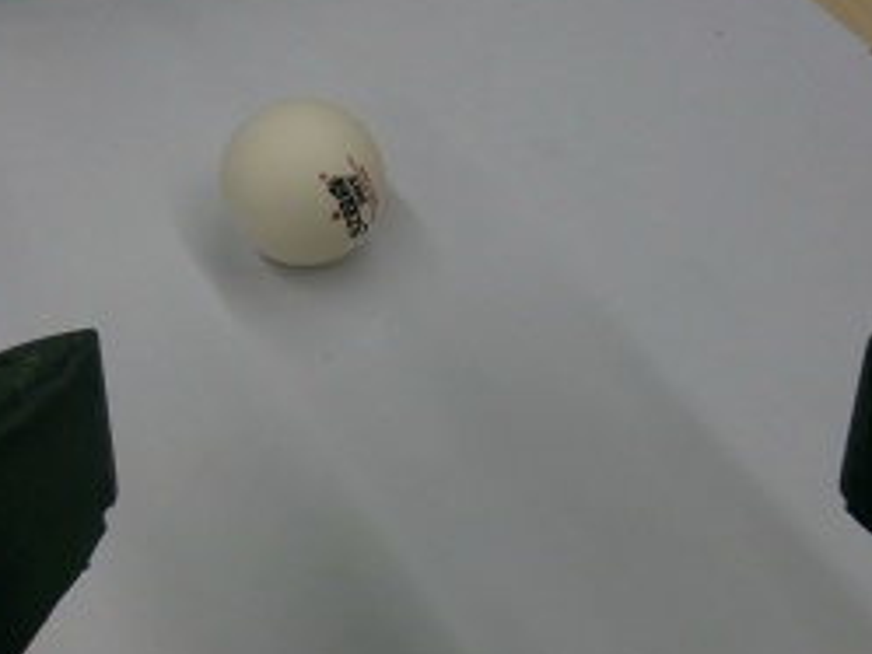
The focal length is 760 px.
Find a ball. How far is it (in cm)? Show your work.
Pixel: (302, 183)
Endpoints: (278, 106), (329, 259)
Apparent size = √((329 − 278)² + (259 − 106)²) = 161 px
True size ≈ 3.7 cm
Depth = focal length × true size / apparent size = 760 × 3.7 / 161 = 17.5 cm
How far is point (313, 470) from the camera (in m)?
0.168
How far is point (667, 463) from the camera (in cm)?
18.1
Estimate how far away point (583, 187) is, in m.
0.221
